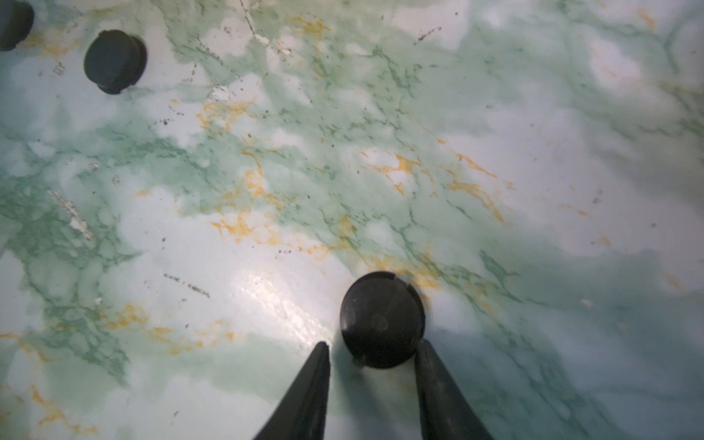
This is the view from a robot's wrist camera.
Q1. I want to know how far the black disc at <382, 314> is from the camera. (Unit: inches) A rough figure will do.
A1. ~4 inches

